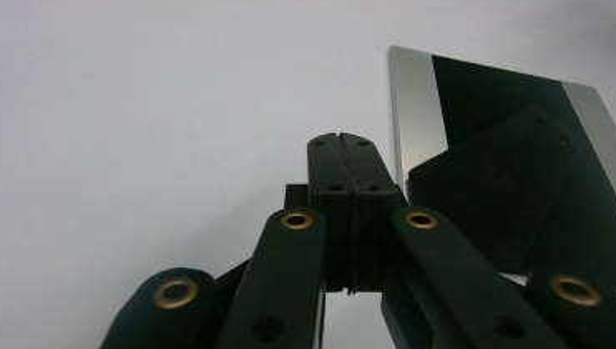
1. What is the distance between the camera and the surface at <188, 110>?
Maybe 19.7cm.
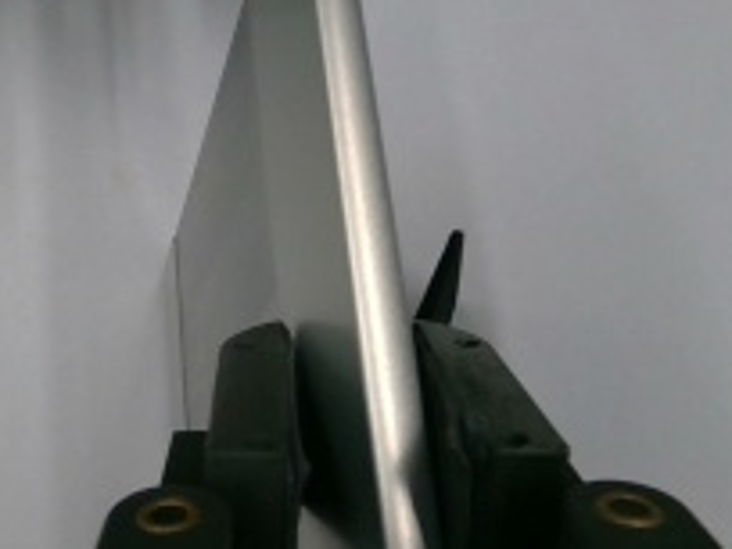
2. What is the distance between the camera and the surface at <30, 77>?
Maybe 26.3cm.
